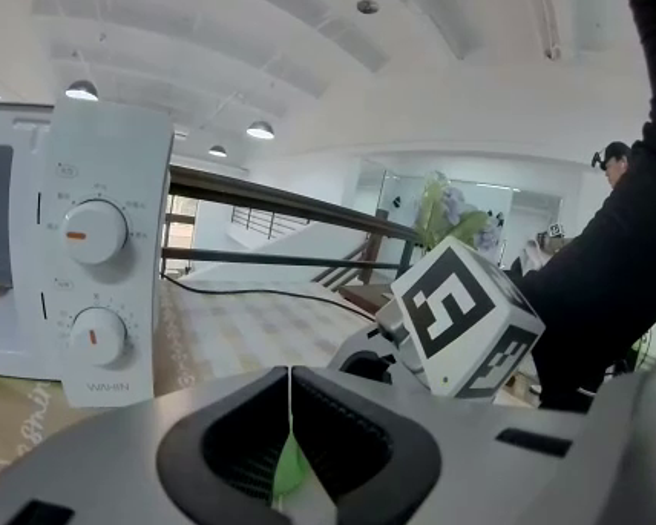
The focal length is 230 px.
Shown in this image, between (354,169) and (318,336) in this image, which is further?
(354,169)

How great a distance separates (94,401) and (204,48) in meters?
4.561

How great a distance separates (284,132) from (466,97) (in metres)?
3.770

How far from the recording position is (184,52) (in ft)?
8.270

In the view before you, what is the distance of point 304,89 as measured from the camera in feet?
11.977

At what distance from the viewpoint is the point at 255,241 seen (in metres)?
5.556

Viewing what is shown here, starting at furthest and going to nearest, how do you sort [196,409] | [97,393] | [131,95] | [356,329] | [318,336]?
1. [131,95]
2. [356,329]
3. [318,336]
4. [97,393]
5. [196,409]

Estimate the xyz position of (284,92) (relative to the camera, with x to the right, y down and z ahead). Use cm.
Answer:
(-76.0, -335.3, 390.1)

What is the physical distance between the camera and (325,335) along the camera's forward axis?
0.423 m

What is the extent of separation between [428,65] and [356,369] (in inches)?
155.52

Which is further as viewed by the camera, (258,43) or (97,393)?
(258,43)

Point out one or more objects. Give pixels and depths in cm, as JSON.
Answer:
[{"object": "railing", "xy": [273, 220], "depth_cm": 528.2}]

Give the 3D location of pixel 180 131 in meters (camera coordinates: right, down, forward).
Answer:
(-3.511, -3.246, 4.471)

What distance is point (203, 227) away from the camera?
5.496 metres

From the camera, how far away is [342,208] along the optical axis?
35.89 inches

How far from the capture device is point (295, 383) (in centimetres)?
9.7

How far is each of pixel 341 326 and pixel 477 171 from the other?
4.247 m

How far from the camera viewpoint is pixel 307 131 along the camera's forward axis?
4291mm
